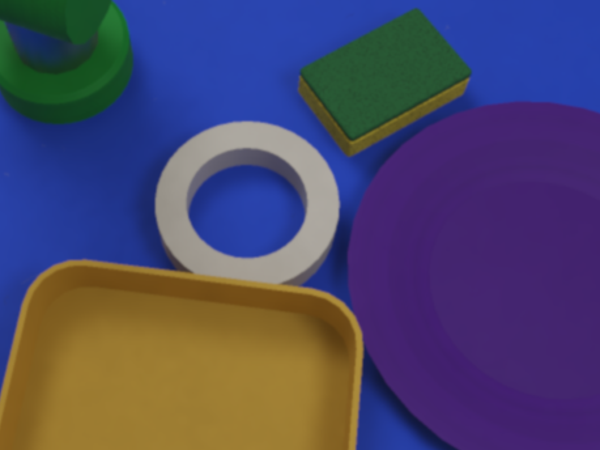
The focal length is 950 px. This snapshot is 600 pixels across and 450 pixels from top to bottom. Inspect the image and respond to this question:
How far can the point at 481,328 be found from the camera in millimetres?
589

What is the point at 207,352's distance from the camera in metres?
0.573

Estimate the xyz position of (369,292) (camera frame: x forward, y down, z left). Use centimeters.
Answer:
(58.1, 4.0, -4.1)

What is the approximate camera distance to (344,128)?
2.004 ft

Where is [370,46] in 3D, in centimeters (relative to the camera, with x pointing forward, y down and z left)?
(63.6, -11.9, -4.7)

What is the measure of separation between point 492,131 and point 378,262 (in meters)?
0.120

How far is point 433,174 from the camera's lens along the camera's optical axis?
619 millimetres

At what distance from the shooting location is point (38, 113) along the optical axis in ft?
2.022

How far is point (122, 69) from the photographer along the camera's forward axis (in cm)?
62.2

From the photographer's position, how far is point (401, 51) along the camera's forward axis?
0.636 meters

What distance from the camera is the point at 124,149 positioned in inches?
24.71

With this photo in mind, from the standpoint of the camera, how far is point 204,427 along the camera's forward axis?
21.88 inches

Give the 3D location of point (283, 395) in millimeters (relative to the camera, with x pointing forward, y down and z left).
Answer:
(566, 101, 10)
